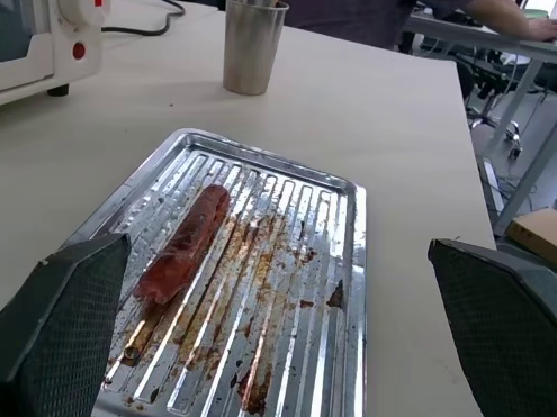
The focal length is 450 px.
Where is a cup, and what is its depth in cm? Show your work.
Location: (253, 23)
Edge pixels: (226, 38), (276, 52)
Size in the image = sqrt((276 - 226)^2 + (52 - 38)^2) = 52 px
Physical size: about 5.4 cm
Distance from the camera = focal length * physical size / size in the image = 450 * 5.4 / 52 = 46.7 cm
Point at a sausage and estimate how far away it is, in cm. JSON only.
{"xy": [176, 264], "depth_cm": 20.5}
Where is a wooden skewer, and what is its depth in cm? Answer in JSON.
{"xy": [273, 0], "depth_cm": 45.3}
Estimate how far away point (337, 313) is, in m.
0.212
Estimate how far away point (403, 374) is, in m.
0.190
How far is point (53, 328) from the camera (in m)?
0.065
